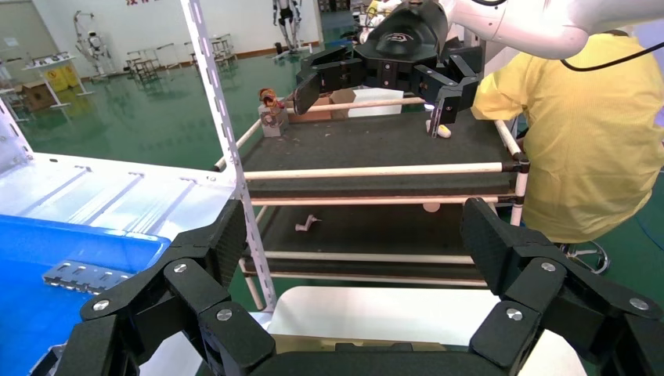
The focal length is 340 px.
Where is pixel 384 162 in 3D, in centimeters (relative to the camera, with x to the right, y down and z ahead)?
(18.3, -10.6, 122.0)

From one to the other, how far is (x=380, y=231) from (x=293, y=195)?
41.9cm

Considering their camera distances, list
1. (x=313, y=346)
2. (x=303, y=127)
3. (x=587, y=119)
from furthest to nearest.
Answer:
(x=303, y=127) > (x=587, y=119) > (x=313, y=346)

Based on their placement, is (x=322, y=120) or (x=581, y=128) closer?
(x=581, y=128)

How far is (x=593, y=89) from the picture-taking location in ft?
3.48

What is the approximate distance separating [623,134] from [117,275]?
140.8 centimetres

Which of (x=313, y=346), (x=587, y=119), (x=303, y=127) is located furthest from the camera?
(x=303, y=127)

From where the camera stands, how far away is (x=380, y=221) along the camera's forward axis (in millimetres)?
1427

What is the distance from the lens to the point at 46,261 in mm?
472

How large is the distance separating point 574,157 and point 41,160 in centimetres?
153.7

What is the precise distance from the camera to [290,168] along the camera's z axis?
4.228ft

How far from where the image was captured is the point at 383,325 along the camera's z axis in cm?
69.6

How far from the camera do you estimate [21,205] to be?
0.61 m

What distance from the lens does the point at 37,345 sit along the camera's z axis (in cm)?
37.7

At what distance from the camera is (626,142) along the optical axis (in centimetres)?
109.6

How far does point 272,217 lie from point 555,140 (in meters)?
1.12

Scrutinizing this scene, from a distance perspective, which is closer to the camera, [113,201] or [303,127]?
[113,201]

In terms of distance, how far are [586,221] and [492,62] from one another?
36.75 inches

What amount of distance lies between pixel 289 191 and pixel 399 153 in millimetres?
430

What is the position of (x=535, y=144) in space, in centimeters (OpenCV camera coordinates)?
(75.0, -17.6, 125.4)

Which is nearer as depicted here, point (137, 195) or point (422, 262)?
point (137, 195)

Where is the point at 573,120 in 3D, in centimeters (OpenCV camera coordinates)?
(79.9, -23.8, 111.9)

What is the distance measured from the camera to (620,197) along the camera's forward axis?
1.22m
